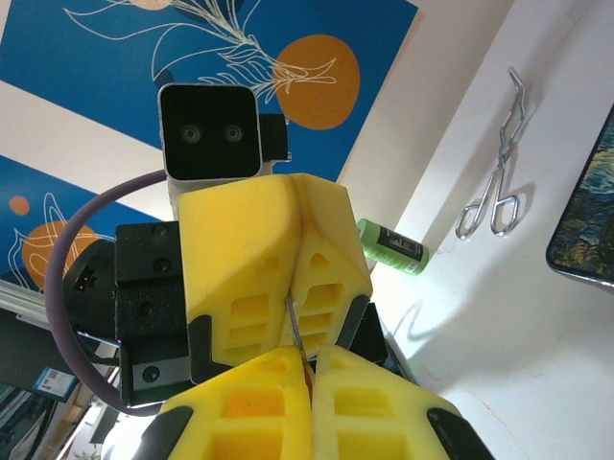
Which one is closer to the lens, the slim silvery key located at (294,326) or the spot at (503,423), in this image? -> the slim silvery key located at (294,326)
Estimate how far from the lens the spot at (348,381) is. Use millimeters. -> 73 mm
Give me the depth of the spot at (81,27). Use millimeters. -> 626 mm
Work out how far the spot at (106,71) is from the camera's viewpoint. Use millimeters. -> 644 mm
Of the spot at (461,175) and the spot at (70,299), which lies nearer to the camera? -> the spot at (70,299)
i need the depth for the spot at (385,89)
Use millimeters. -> 686 mm
